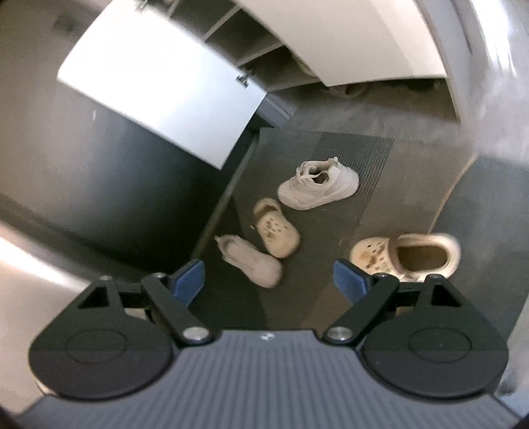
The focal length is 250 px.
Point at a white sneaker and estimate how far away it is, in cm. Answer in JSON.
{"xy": [318, 182], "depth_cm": 65.8}
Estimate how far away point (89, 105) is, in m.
0.736
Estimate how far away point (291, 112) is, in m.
0.991
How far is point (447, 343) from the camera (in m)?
0.048
